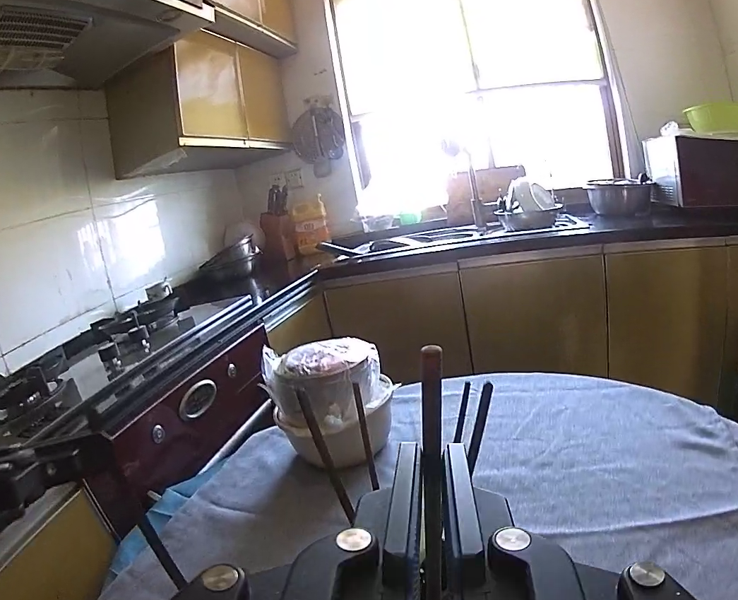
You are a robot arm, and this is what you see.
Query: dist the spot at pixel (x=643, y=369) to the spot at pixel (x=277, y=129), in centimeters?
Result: 165.7 centimeters
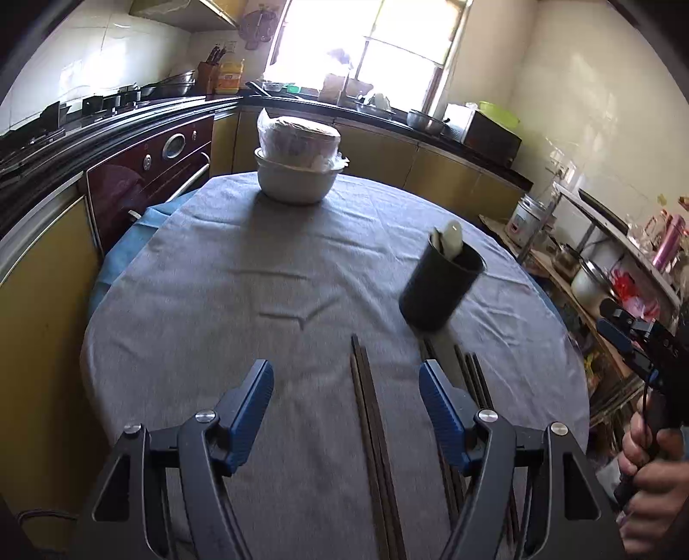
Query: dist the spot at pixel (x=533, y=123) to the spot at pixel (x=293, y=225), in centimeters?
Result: 188.9 centimeters
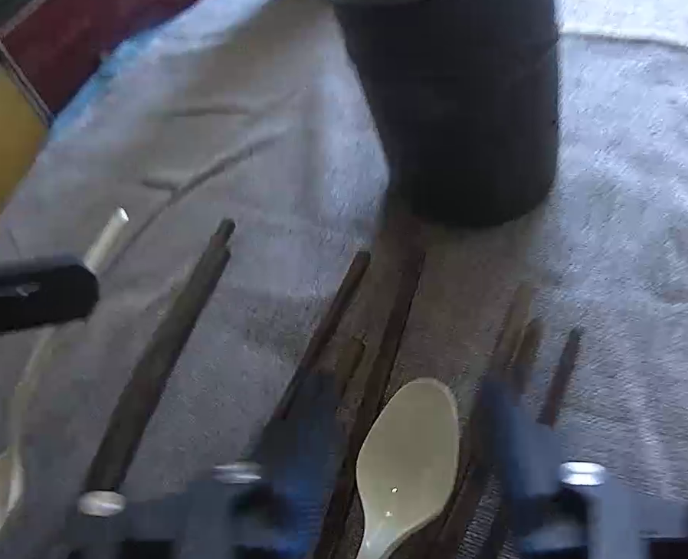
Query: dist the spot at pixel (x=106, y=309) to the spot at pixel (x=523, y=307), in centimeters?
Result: 20.7 centimeters
